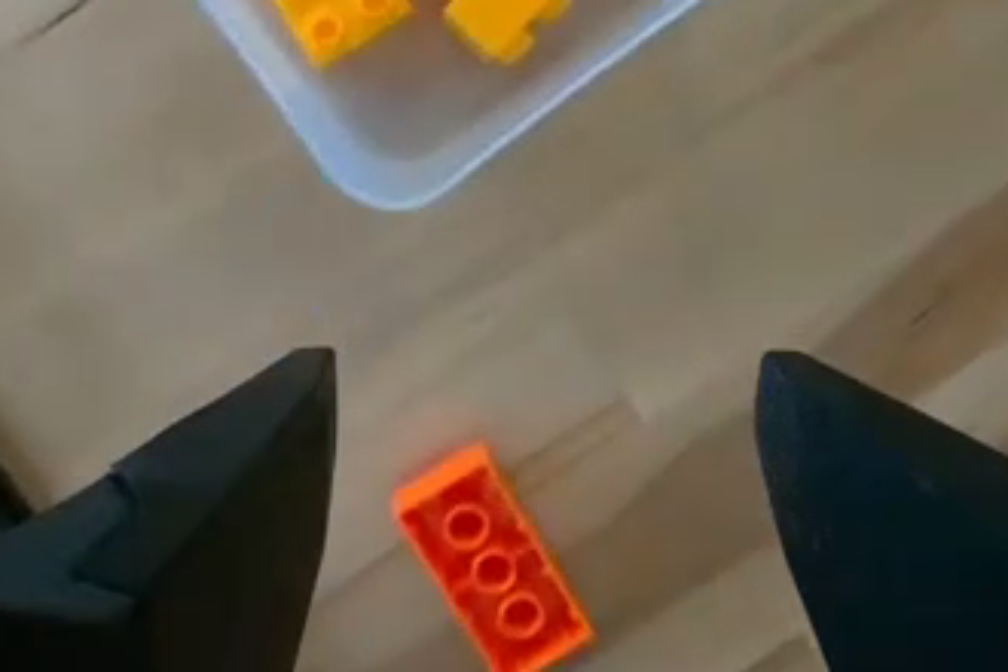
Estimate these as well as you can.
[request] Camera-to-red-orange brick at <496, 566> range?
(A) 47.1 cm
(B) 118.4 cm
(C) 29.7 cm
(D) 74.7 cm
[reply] C
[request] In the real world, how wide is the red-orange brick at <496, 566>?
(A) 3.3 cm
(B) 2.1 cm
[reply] A
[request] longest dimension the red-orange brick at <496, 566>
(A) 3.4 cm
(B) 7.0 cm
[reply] B
